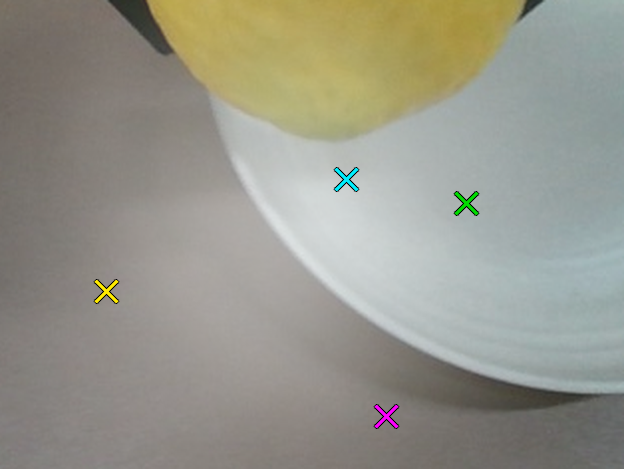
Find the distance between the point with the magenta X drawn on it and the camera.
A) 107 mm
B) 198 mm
B) 198 mm
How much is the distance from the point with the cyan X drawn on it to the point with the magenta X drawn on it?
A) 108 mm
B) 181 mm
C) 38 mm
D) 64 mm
D) 64 mm
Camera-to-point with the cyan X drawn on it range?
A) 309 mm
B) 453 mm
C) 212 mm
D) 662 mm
C) 212 mm
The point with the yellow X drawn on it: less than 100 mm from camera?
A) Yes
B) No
B) No
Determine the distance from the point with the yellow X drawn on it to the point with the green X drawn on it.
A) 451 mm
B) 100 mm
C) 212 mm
B) 100 mm
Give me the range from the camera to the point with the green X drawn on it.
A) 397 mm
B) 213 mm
B) 213 mm
